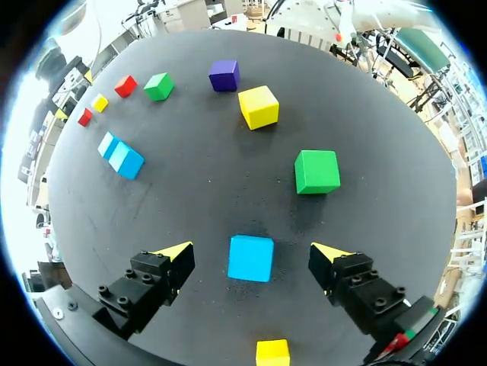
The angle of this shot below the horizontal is 75 deg.
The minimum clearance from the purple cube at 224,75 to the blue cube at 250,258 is 0.165 m.
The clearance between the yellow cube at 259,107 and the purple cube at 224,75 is 0.037 m.
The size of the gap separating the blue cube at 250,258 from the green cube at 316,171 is 0.045 m.
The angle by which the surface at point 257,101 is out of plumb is 88 deg.
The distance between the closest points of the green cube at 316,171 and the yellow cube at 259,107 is 0.048 m.
